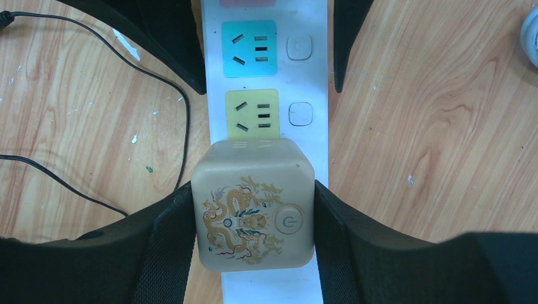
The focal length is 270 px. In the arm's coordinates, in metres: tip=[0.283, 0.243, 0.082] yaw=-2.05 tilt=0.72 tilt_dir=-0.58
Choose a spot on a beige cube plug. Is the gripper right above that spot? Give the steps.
Beige cube plug: at (252, 174)
Where the gripper would land: (255, 186)
Offset right in the picture: about -0.002 m
Offset up in the picture: about 0.013 m
Picture right, in the arm's axes = (cos(yaw), sin(yaw)) = (cos(-2.05), sin(-2.05)) = (-0.461, -0.887)
Picture up, in the arm's axes = (-sin(yaw), cos(yaw)) = (0.887, -0.461)
Move = offset right * picture right + offset up * picture up = -0.002 * (-0.461, -0.887) + 0.013 * (0.887, -0.461) = (0.012, -0.004) m
New position = tip + move = (0.283, 0.243) + (0.012, -0.004) = (0.295, 0.239) m
Distance to move = sqrt(0.012^2 + (-0.004)^2) = 0.013 m
Lined up (within 0.02 m)? 0.013 < 0.02, so yes
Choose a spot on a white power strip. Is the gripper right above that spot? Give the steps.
White power strip: at (297, 76)
Where the gripper would land: (255, 186)
Offset right in the picture: about 0.028 m
Offset up in the picture: about 0.062 m
Picture right, in the arm's axes = (cos(yaw), sin(yaw)) = (cos(-2.05), sin(-2.05)) = (-0.461, -0.887)
Picture up, in the arm's axes = (-sin(yaw), cos(yaw)) = (0.887, -0.461)
Move = offset right * picture right + offset up * picture up = 0.028 * (-0.461, -0.887) + 0.062 * (0.887, -0.461) = (0.042, -0.053) m
New position = tip + move = (0.283, 0.243) + (0.042, -0.053) = (0.325, 0.190) m
Distance to move = sqrt(0.042^2 + (-0.053)^2) = 0.068 m
Lined up (within 0.02 m)? 0.068 >= 0.02, so no
